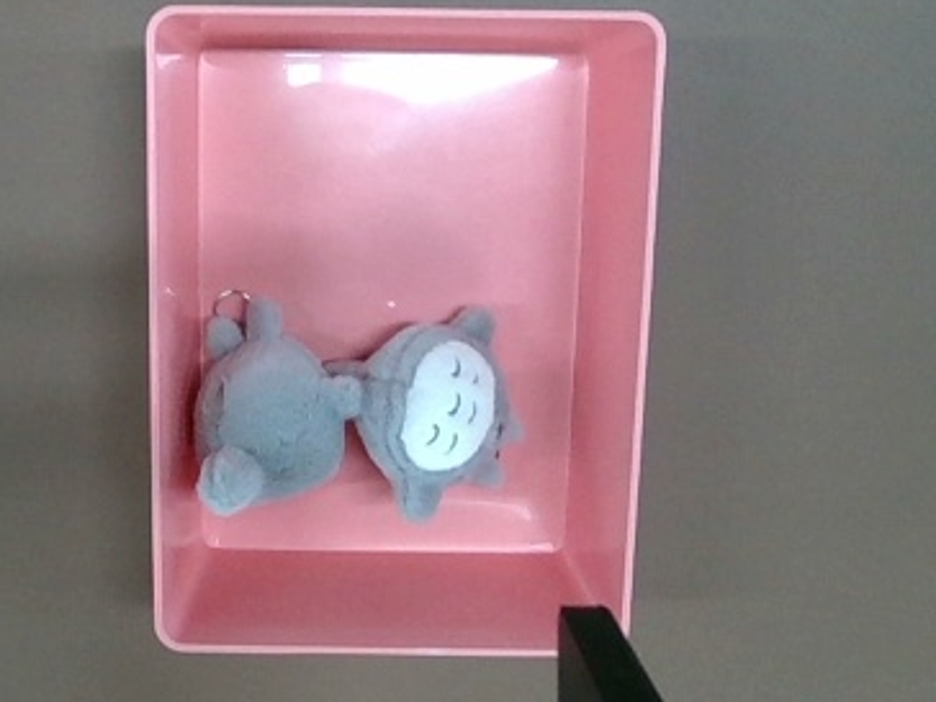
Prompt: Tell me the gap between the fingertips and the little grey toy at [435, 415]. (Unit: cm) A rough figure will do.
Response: 36 cm

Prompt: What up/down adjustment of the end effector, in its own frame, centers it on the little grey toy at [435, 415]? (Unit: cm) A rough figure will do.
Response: Down: 6 cm

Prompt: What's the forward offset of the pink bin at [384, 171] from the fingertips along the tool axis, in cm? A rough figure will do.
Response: 41 cm

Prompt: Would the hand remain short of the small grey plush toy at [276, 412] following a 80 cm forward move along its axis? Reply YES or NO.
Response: NO

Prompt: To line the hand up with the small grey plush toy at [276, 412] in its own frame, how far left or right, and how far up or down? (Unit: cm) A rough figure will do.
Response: Left: 1 cm / down: 6 cm

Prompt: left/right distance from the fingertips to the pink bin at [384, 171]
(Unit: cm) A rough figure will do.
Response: Right: 5 cm

